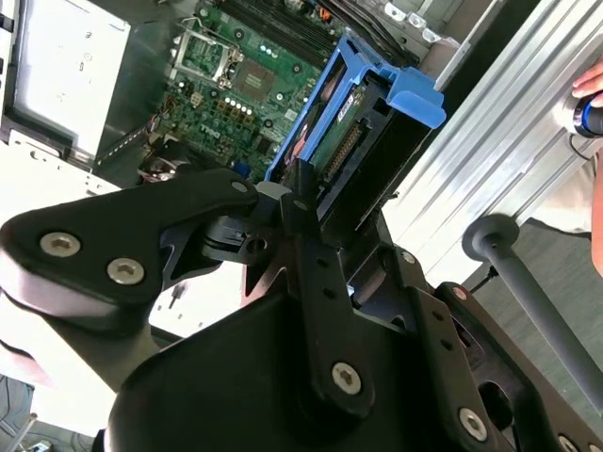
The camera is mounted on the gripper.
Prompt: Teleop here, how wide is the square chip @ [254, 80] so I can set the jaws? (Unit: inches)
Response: 1.7 inches

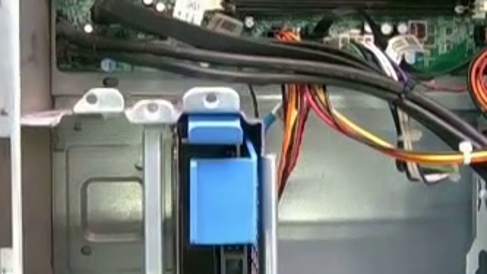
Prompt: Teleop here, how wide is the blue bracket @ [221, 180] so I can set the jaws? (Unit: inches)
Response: 0.9 inches

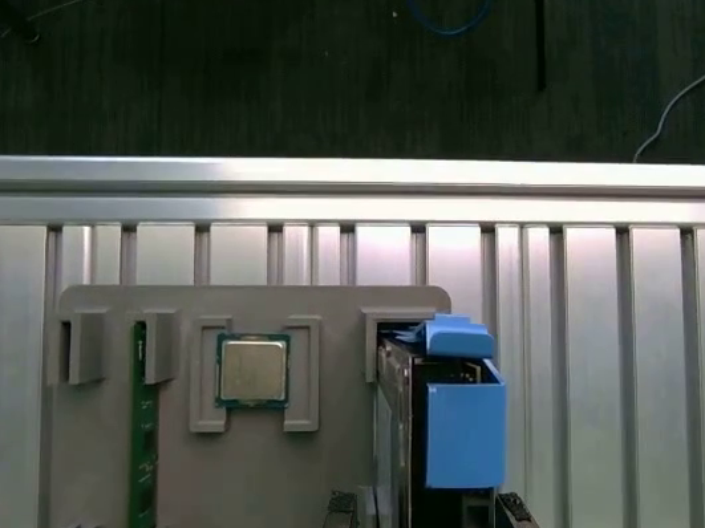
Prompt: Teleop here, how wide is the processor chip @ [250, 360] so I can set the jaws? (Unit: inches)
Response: 1.4 inches

